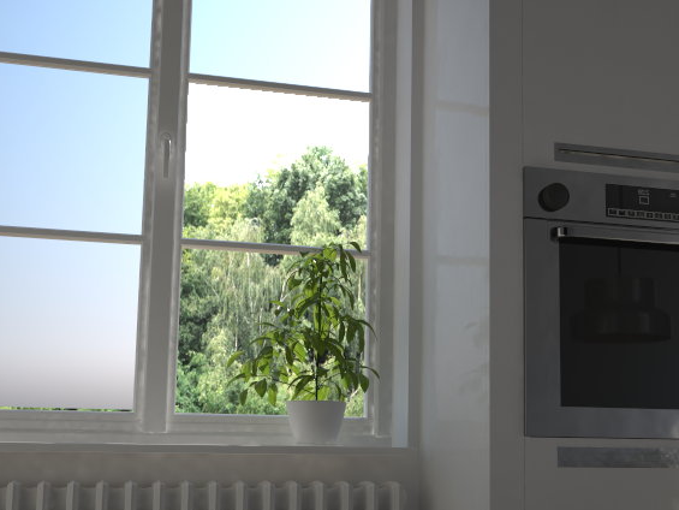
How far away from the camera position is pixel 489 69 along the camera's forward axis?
2.45 metres

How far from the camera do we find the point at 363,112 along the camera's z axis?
12.8 m

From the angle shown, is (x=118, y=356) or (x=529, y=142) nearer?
(x=529, y=142)

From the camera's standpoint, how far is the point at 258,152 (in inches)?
485

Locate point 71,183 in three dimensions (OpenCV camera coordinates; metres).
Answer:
(-0.71, -0.19, 2.88)

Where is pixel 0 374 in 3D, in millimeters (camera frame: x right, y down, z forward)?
(-857, 305, 2756)

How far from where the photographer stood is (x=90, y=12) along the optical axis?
2.98m

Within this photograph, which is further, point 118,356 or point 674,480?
point 118,356

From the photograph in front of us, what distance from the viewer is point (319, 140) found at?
12.6m

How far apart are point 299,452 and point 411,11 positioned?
4.15 feet

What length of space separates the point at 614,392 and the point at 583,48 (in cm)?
81

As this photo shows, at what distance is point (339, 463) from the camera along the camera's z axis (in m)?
2.72

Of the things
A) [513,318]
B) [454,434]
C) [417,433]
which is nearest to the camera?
[513,318]

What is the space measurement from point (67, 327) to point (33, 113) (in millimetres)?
576

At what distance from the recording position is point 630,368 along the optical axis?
239cm

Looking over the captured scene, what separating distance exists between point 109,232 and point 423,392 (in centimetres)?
93

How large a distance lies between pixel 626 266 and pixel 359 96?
102 cm

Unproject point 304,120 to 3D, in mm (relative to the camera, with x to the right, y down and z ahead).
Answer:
(-400, -1564, 12600)

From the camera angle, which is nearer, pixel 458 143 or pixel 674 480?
pixel 674 480

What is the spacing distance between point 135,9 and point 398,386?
49.8 inches

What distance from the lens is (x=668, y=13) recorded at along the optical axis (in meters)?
2.58

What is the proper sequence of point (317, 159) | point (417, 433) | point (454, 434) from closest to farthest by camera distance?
point (454, 434), point (417, 433), point (317, 159)

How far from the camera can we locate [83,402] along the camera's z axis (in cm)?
279
